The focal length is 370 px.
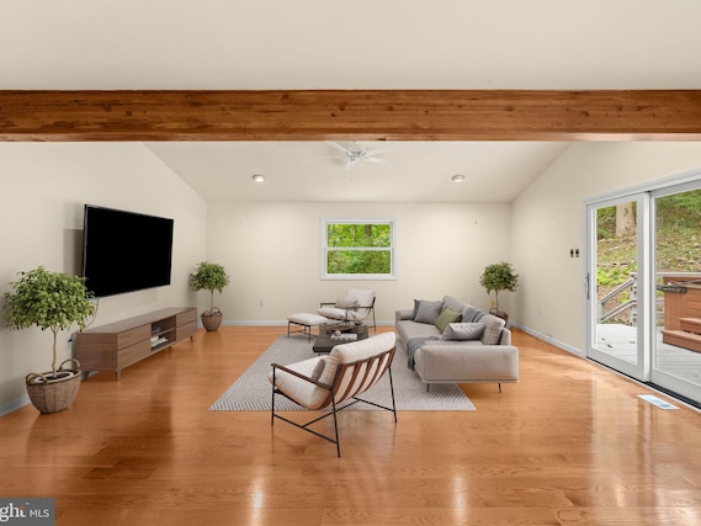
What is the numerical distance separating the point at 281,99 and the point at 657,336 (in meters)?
4.39

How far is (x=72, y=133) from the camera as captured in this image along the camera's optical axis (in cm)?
252

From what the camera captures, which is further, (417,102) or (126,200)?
(126,200)

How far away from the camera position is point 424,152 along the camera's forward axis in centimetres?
544

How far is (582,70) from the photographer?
2220 millimetres

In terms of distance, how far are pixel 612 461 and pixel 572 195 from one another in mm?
3806

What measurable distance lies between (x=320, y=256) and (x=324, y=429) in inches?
188

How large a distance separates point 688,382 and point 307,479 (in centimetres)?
369

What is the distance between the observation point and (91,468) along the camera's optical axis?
8.10ft

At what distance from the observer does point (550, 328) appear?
18.8ft

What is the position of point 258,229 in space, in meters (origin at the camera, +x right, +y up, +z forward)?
(-1.84, 0.67, 7.44)

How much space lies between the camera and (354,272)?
7.56 metres

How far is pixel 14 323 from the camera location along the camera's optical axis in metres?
3.28

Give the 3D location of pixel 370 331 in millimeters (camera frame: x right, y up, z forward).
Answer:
(364, -1240, 6613)

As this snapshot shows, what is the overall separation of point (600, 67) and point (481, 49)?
76 cm

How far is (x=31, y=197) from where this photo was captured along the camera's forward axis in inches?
142

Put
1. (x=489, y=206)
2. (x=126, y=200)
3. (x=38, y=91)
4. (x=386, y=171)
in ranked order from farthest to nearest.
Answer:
(x=489, y=206), (x=386, y=171), (x=126, y=200), (x=38, y=91)

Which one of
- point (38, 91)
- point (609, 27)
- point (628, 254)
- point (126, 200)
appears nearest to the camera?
point (609, 27)

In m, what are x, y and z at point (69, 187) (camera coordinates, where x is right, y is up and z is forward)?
(-3.04, 0.82, 4.10)

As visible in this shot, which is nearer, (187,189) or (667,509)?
(667,509)

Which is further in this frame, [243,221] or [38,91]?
[243,221]

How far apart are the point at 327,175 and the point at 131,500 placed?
5.10 meters

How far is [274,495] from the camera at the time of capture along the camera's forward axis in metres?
2.16
